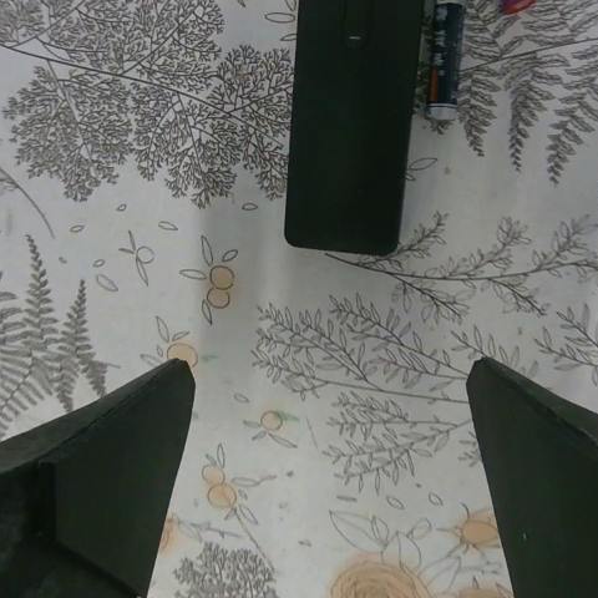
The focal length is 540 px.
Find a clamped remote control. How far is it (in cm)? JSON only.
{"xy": [359, 34], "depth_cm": 16.3}
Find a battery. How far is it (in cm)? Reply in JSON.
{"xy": [446, 62], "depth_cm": 16.3}
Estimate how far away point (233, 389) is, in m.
0.210
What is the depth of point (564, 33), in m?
0.163
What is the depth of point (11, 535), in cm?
6.7
